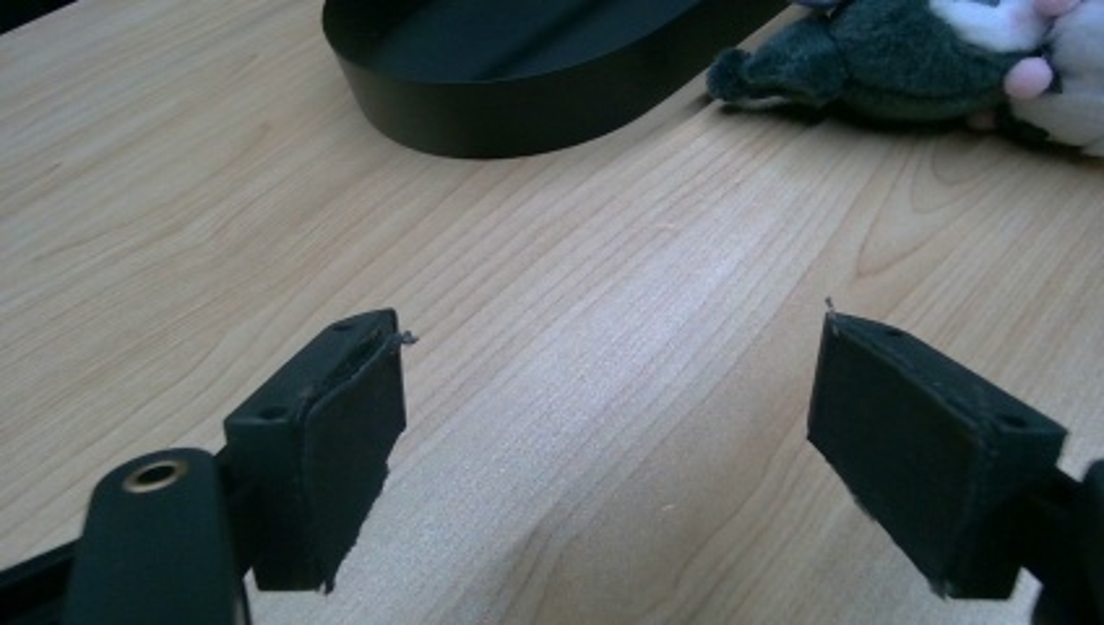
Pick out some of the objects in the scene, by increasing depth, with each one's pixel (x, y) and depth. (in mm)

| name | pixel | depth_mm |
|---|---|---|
| dark green plush toy | [902, 61] | 159 |
| black plastic tray | [472, 79] | 231 |

